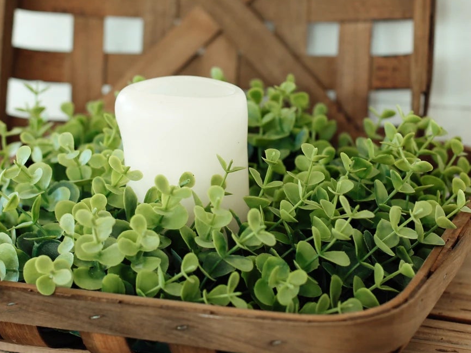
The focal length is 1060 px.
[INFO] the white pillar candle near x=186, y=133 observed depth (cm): 57.1
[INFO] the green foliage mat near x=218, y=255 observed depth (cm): 53.8
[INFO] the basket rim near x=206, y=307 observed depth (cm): 50.2
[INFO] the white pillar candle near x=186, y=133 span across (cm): 7.7
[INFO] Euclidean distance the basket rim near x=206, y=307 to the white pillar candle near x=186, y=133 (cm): 10.8
